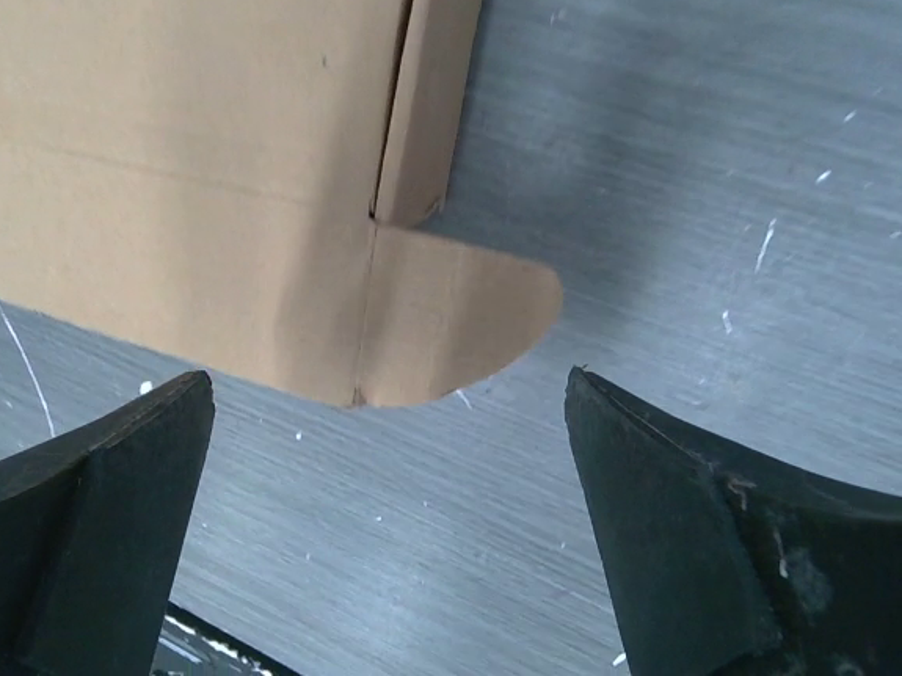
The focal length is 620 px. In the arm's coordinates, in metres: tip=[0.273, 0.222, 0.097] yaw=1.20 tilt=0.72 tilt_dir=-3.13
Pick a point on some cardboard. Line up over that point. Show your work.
Cardboard: pixel (178, 134)
Where the gripper would land: (412, 351)
Gap right in the picture ≈ -0.068 m
Gap up in the picture ≈ 0.060 m
Picture right, in the arm's axes = (cos(yaw), sin(yaw)) = (cos(1.20), sin(1.20)) = (0.362, 0.932)
Picture up, in the arm's axes = (-sin(yaw), cos(yaw)) = (-0.932, 0.362)
Move = gap right * picture right + gap up * picture up = -0.068 * (0.362, 0.932) + 0.060 * (-0.932, 0.362) = (-0.081, -0.042) m
New position = tip + move = (0.273, 0.222) + (-0.081, -0.042) = (0.192, 0.180) m
Length of the move = sqrt((-0.081)^2 + (-0.042)^2) = 0.091 m
Lined up already (within 0.02 m)? 0.091 >= 0.02, so no
